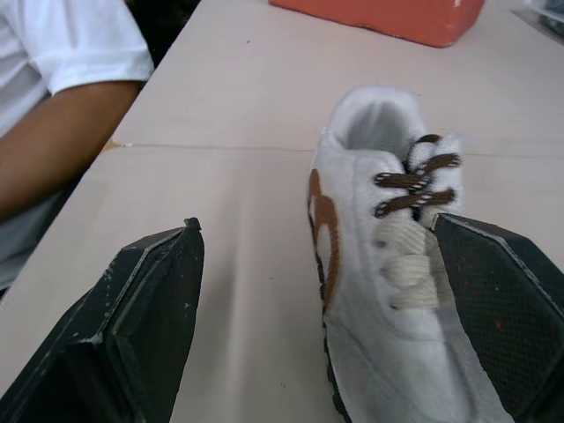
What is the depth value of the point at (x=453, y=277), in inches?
3.7 in.
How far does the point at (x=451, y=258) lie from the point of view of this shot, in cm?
9.5 cm.
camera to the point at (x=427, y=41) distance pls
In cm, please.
34.2 cm.
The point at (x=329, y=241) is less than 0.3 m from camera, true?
Yes.
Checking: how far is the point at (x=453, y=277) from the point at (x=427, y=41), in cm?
32.2 cm.
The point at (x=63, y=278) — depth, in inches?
6.1 in.
